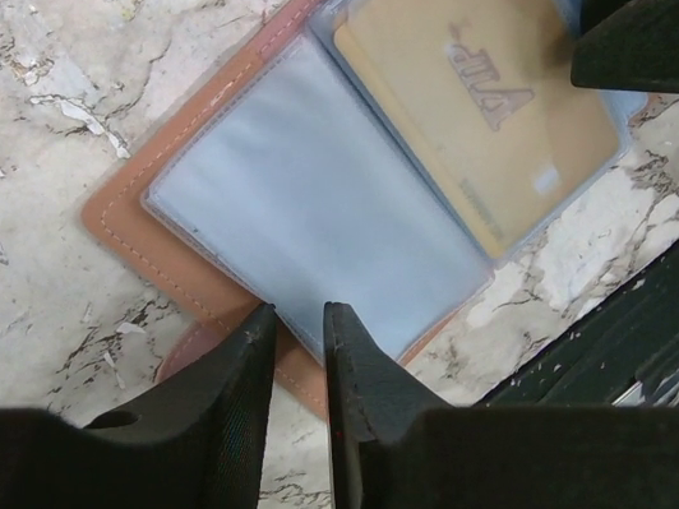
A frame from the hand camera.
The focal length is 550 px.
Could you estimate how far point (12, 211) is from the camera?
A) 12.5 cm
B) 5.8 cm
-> A)
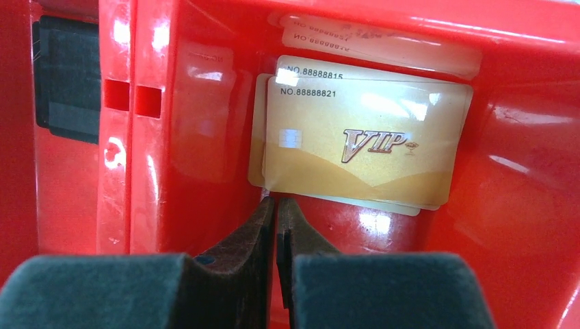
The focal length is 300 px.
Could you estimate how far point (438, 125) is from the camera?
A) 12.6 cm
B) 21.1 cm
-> A)
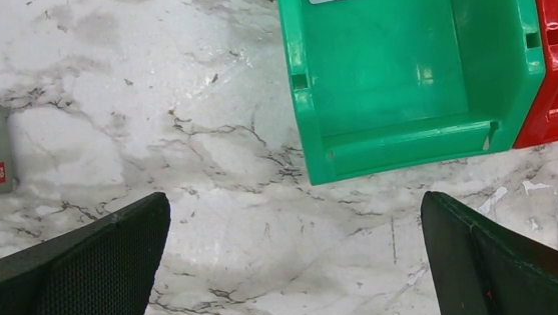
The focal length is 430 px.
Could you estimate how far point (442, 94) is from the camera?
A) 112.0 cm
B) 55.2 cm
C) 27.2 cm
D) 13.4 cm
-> C)
